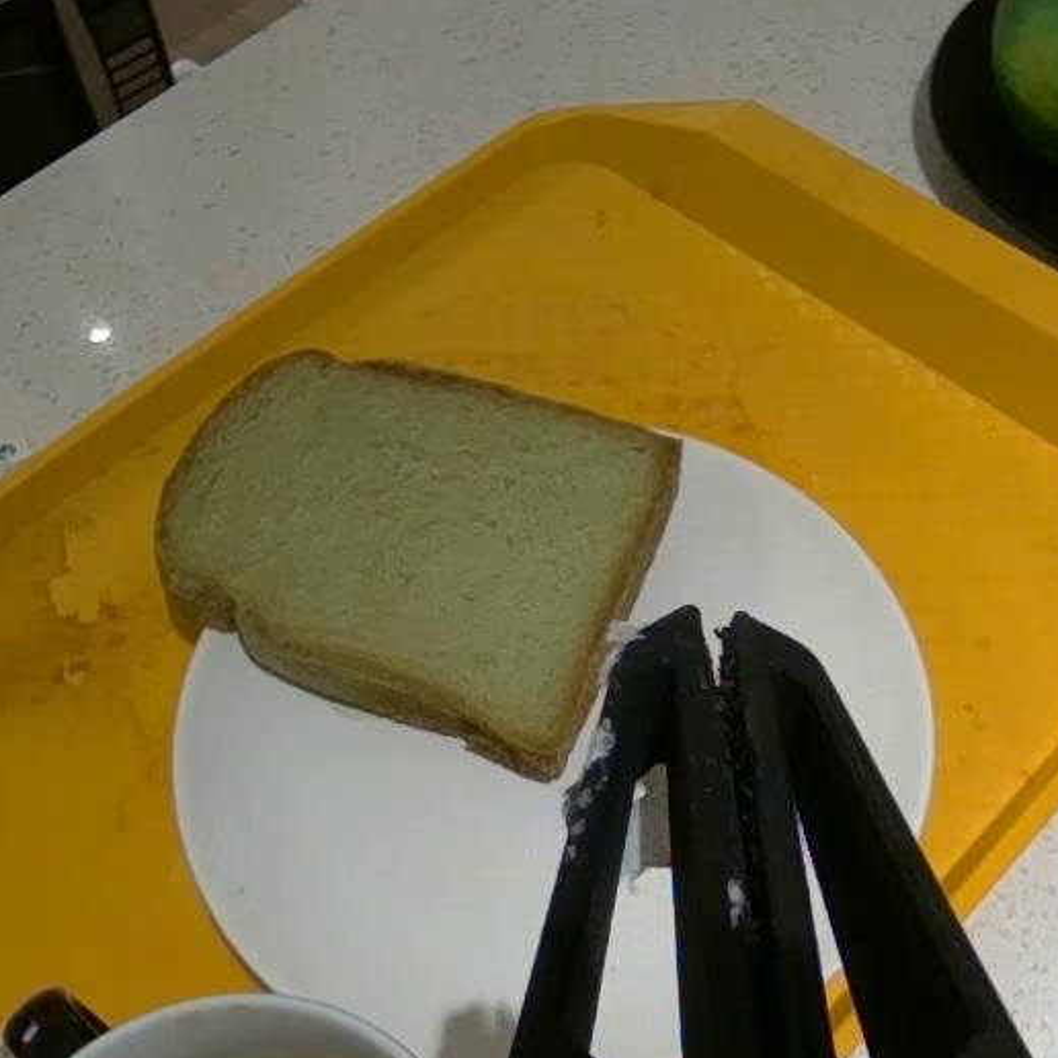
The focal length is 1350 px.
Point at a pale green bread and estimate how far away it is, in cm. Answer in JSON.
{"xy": [411, 513], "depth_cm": 38.3}
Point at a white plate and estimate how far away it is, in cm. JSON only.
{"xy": [374, 841], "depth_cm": 35.4}
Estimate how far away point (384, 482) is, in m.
0.385
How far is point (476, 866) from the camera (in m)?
0.351
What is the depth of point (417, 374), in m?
0.397
